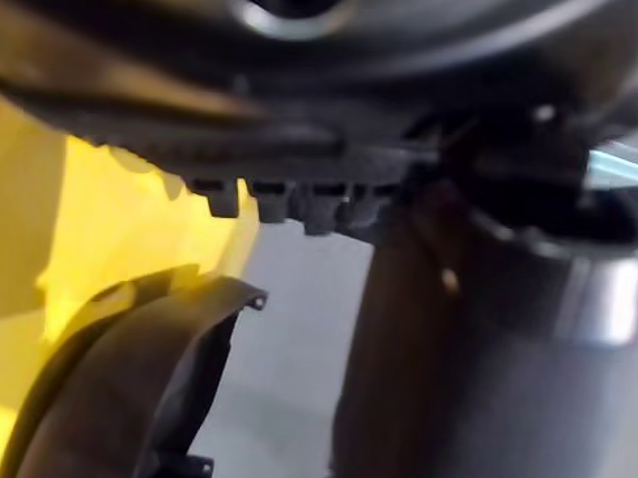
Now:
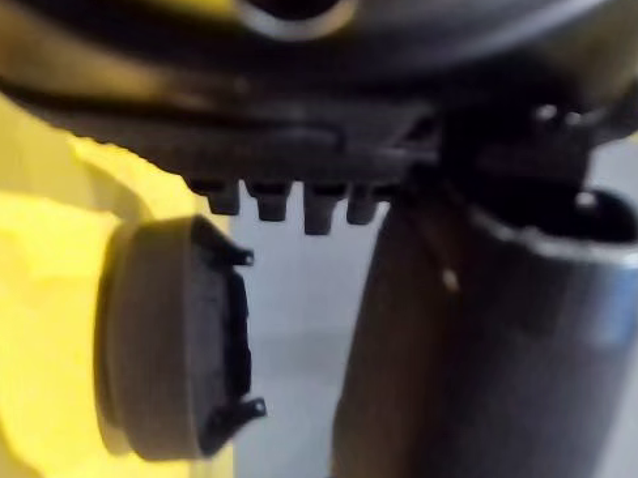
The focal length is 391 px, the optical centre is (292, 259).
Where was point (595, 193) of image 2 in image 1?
on the gripper
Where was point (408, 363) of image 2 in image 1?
on the gripper
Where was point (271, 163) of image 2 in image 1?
on the gripper
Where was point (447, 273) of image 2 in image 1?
on the gripper
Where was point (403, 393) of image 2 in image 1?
on the gripper
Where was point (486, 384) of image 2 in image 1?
on the gripper
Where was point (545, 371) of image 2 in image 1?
on the gripper
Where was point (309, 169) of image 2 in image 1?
on the gripper
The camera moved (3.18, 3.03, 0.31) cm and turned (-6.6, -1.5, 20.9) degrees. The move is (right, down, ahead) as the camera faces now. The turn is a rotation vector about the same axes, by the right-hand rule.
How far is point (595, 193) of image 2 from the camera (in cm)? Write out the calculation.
In image 1: it moves with the camera, so can't triangulate
Depth ~ 5.4 cm
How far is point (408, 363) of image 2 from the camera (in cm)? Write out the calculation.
In image 1: it moves with the camera, so can't triangulate
Depth ~ 5.7 cm
